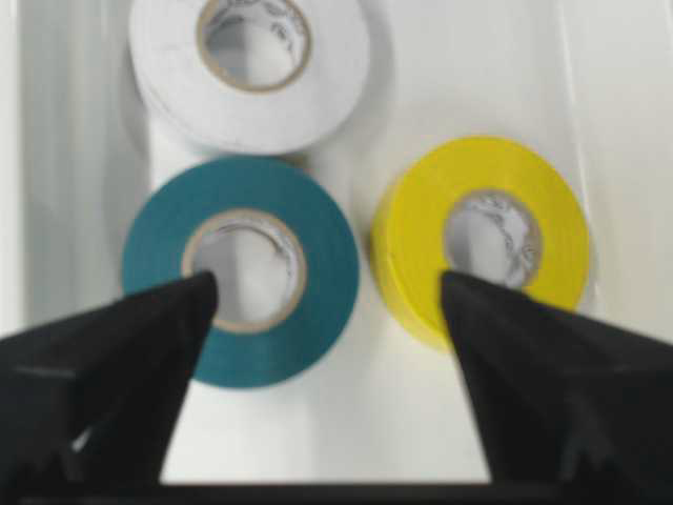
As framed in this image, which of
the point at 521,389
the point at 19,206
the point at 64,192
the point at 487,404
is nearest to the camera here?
the point at 521,389

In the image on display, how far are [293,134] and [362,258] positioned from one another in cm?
4.8

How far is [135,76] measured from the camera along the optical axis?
0.22 m

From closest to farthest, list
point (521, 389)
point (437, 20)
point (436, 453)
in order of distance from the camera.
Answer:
point (521, 389) < point (436, 453) < point (437, 20)

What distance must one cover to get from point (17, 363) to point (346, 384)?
0.468ft

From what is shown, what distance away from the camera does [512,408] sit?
124 millimetres

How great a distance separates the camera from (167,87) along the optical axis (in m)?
0.20

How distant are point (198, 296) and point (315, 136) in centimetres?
8.8

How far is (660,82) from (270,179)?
5.34 inches

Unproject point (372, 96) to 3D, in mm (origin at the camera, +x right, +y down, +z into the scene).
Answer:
(14, -58, 241)

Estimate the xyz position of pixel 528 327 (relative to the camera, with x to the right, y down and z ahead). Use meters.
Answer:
(0.031, 0.010, 0.107)

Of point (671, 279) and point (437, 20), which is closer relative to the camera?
point (671, 279)

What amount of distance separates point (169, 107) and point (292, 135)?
38mm

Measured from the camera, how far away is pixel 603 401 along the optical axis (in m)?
0.08

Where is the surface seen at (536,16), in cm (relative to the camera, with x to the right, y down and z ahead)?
(7.8, -9.4, 26.1)

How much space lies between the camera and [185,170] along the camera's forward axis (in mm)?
202

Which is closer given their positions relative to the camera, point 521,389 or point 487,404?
point 521,389

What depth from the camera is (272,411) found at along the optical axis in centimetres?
21.7

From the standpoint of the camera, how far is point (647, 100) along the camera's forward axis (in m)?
0.23

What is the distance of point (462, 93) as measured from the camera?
249mm

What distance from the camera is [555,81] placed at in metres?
0.26

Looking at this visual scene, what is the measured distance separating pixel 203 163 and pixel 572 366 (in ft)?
0.46

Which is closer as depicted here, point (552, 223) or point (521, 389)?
point (521, 389)
